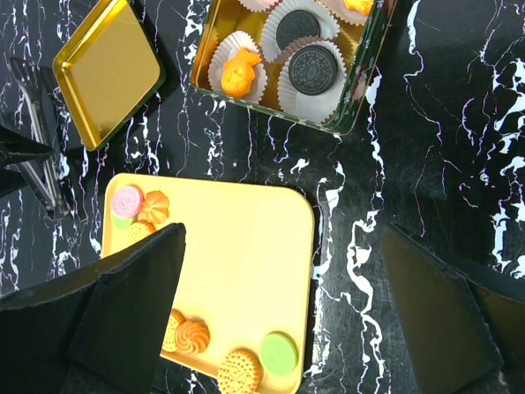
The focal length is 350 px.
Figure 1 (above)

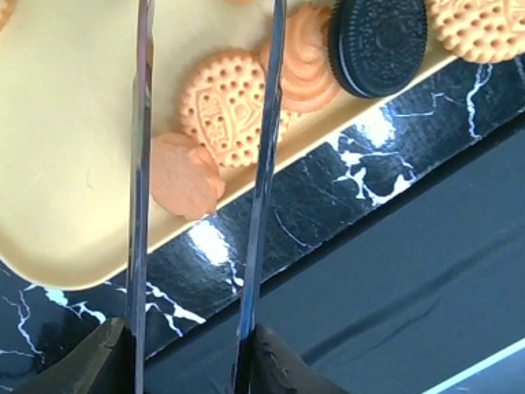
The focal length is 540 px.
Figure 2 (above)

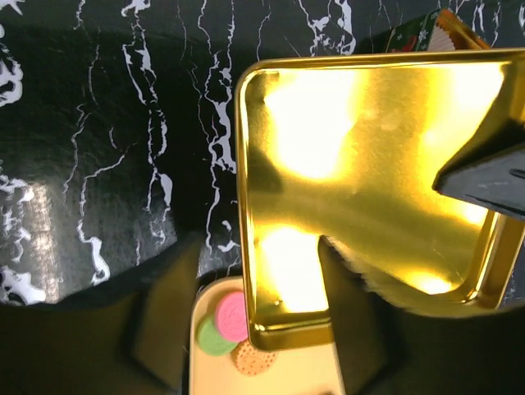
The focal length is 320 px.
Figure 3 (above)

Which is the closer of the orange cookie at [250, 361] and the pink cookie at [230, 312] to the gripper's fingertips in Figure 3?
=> the pink cookie
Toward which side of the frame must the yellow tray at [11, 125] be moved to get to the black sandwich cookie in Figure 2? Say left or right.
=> right
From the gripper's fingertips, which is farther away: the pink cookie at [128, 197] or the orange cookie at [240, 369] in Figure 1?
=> the pink cookie
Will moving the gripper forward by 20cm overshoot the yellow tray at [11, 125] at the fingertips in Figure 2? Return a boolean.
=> true
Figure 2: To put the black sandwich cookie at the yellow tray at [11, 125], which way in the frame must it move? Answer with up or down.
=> down
